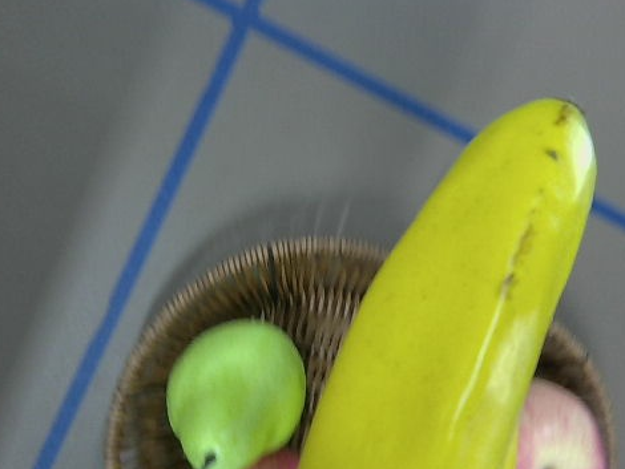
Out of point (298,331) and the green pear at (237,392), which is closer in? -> the green pear at (237,392)
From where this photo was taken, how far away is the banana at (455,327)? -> about 12.8 cm
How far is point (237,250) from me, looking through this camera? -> about 36.7 cm
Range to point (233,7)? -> about 34.3 cm
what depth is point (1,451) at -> about 36.5 cm
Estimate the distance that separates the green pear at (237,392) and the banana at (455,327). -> about 18.3 cm
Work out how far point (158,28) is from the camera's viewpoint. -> about 33.9 cm
